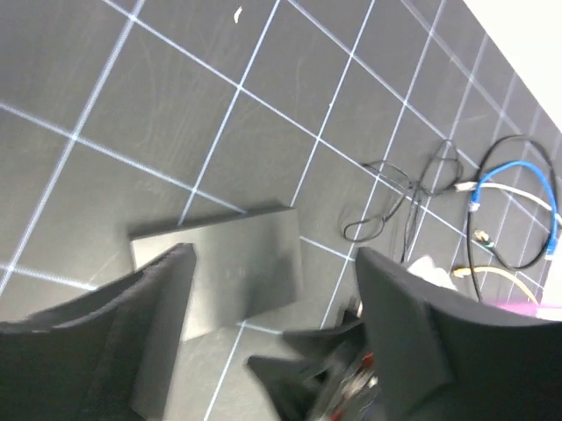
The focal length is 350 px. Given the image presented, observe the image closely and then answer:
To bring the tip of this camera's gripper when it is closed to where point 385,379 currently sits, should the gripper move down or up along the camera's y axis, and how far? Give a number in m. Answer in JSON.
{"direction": "down", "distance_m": 0.036}

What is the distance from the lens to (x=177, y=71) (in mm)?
301

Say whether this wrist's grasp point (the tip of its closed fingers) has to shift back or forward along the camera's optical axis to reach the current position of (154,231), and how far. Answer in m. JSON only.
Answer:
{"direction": "forward", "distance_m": 0.148}

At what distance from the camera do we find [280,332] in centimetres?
38.4

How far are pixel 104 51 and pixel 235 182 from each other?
0.15 meters

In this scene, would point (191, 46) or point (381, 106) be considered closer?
point (191, 46)

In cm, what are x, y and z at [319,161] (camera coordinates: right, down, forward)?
(4.2, -5.7, 38.7)

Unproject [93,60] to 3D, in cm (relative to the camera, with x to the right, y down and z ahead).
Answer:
(-14.8, -11.9, 26.8)

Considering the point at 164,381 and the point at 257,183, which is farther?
the point at 257,183

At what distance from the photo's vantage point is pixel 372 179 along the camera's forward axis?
1.417ft

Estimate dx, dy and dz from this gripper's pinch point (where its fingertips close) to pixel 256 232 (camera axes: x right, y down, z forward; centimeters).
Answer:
(-2.1, 0.2, 18.6)

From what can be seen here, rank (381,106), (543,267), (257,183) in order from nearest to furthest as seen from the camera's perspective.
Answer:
(257,183) < (381,106) < (543,267)

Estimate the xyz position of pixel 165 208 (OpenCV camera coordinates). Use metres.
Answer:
(-0.104, -0.004, 0.307)

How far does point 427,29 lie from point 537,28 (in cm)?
18.6

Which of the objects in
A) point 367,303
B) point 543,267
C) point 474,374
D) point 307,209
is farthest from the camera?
point 543,267

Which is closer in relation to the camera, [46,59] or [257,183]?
[46,59]

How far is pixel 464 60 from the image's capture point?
1.644 ft

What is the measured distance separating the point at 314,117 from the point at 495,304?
50.8 centimetres

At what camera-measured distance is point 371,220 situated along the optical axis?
43.8 centimetres

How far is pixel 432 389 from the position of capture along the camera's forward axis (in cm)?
7.8

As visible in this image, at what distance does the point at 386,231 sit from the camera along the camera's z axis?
1.492ft

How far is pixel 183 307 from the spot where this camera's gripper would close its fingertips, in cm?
4.3

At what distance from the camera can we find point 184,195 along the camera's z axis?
314 mm

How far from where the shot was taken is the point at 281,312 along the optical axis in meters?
0.38

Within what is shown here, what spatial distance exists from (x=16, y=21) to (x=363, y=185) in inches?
14.00

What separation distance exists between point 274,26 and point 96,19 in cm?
16.1

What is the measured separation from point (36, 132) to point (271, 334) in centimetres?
28.8
